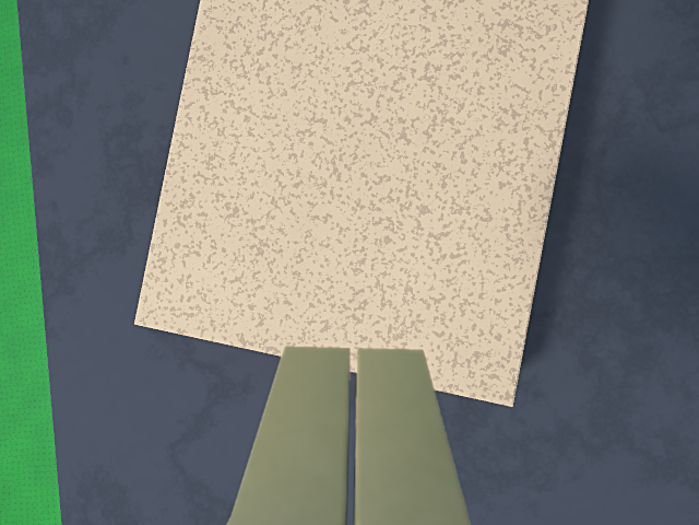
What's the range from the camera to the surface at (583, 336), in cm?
30.1 centimetres
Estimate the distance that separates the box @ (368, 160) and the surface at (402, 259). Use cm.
4.4 centimetres
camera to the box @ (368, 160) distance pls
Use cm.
25.8 centimetres
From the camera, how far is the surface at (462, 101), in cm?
25.5 centimetres
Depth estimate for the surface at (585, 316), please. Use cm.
30.2 centimetres
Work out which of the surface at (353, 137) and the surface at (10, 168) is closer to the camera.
the surface at (353, 137)
